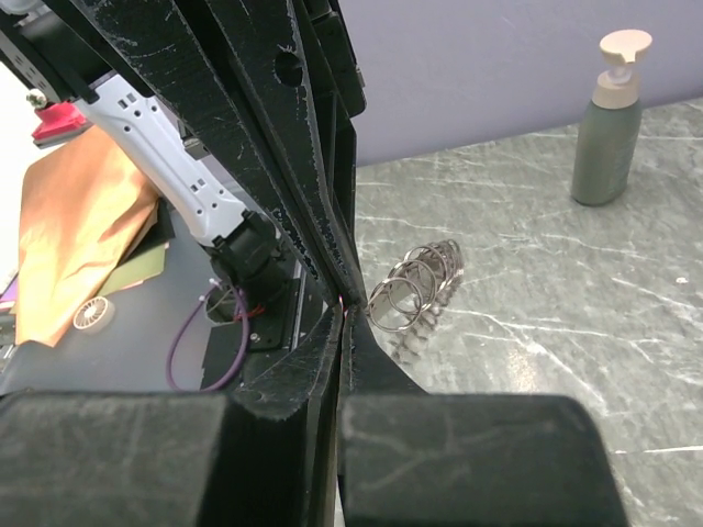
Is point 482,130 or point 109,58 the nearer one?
point 109,58

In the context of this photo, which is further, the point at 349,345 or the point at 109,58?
the point at 109,58

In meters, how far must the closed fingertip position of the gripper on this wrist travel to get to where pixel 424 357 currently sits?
0.38

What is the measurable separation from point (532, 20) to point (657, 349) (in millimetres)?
472

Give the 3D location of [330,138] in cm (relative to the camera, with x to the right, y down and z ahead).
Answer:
(-1.1, -4.4, 15.4)

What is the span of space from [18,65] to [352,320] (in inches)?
17.41

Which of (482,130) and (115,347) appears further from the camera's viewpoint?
(482,130)

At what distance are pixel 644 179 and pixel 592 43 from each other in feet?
0.73

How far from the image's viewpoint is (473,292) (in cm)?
54.8

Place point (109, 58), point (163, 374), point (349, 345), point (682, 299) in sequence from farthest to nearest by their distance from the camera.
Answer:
point (163, 374) > point (682, 299) > point (109, 58) > point (349, 345)

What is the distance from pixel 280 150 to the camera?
0.423 feet

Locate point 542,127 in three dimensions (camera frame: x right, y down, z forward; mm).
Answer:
(317, -232, 745)

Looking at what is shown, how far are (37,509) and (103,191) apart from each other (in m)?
0.94

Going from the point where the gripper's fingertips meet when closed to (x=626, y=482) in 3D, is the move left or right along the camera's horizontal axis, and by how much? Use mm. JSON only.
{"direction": "right", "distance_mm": 243}

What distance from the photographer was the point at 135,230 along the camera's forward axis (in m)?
0.81

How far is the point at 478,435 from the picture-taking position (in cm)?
3.2

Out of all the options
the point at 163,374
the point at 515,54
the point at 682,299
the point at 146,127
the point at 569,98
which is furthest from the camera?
the point at 569,98

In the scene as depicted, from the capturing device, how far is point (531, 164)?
66.8 centimetres

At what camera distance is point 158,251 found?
77.4 centimetres

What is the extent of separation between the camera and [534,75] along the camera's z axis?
0.67 metres

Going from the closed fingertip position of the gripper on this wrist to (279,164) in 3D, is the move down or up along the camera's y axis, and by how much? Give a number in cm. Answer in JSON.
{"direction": "up", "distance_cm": 4.8}

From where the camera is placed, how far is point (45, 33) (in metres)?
0.37

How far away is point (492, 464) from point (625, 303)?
54.1cm

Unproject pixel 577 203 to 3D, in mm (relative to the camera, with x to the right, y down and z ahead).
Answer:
(301, -80, 593)

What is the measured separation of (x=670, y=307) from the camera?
18.40 inches

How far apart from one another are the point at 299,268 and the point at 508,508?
2.080 ft

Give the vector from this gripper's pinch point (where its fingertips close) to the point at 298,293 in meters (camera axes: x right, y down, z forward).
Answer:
(-0.084, 0.028, 0.478)
